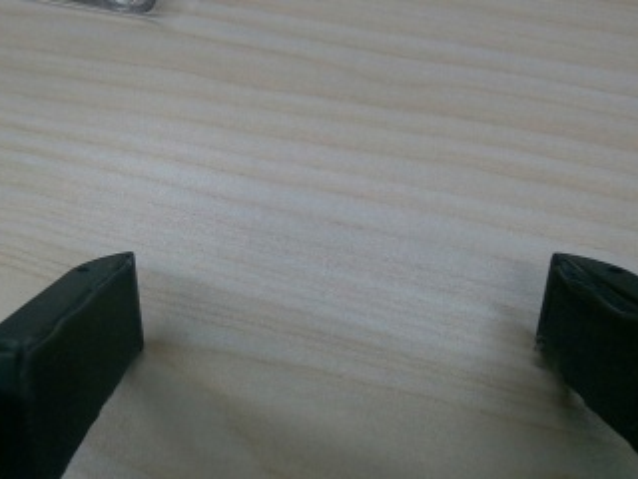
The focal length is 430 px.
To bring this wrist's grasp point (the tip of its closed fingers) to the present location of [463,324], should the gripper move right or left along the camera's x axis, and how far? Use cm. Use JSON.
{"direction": "right", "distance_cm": 3.1}

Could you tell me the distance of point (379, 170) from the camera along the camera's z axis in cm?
12.3

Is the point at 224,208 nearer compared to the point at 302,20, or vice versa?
the point at 224,208

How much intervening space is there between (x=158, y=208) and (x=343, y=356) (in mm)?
63

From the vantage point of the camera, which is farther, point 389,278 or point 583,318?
point 389,278

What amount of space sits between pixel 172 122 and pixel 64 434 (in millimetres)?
95

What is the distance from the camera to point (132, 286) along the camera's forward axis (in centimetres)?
7.8

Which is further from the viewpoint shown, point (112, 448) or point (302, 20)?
point (302, 20)

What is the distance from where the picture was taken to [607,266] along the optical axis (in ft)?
0.259

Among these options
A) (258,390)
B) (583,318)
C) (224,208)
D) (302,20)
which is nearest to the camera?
(583,318)

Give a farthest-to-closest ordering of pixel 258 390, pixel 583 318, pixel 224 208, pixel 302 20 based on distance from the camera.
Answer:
pixel 302 20 > pixel 224 208 > pixel 258 390 > pixel 583 318

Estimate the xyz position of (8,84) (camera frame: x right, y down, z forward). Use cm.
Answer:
(-10.2, -5.1, 13.6)

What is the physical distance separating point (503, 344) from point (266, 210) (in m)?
0.067

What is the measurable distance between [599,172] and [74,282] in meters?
0.134

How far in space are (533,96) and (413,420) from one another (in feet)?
0.345

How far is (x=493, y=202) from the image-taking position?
120mm

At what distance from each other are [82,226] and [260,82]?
2.73 inches

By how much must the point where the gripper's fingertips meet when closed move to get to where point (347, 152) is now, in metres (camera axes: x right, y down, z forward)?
(0.005, -0.032, 0.013)

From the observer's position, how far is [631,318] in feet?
0.214

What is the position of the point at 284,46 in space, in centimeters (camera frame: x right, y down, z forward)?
(-1.2, -6.5, 14.6)

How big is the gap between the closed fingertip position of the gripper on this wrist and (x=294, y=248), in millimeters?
11

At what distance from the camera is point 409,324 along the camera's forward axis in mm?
103

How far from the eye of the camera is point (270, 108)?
13.3 cm

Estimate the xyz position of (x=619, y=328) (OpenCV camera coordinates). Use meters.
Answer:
(0.045, 0.013, 0.067)

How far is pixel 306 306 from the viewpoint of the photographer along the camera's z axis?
0.105 meters

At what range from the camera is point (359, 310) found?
0.343 ft

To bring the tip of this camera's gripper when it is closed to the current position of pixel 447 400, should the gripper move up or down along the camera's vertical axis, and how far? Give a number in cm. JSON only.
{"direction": "down", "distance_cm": 2.9}
